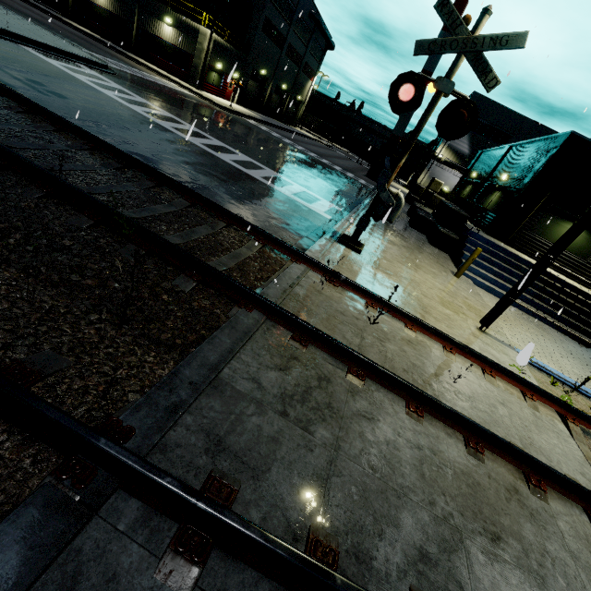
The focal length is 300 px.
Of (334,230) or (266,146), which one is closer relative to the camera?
(334,230)

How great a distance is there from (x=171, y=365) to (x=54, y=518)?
1.35 metres

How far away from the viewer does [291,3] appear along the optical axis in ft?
119

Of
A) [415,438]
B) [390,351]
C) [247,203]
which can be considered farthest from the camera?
[247,203]

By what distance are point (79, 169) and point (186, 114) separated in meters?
13.3

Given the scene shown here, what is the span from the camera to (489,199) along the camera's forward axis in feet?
60.8

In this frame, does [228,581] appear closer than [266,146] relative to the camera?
Yes

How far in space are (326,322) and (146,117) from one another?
11580 millimetres

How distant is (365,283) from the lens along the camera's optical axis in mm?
6234

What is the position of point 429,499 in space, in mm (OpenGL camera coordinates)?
(1206, -1828, -2652)

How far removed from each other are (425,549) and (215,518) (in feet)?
5.56

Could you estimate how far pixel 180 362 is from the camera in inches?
105

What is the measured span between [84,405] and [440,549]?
2900 millimetres

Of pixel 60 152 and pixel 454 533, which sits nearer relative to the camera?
pixel 454 533

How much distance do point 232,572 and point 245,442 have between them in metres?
0.77

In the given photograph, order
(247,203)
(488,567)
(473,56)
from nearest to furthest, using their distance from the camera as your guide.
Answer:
(488,567), (473,56), (247,203)

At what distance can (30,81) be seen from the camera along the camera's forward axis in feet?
28.1

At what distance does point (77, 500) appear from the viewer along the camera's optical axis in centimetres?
165

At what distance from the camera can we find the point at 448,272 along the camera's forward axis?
1063 centimetres

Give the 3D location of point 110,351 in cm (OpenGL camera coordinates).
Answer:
(-164, -49, -261)

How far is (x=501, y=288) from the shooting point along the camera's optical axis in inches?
457

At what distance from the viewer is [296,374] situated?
10.5ft

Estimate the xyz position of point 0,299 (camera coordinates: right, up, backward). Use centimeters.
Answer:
(-255, -4, -256)
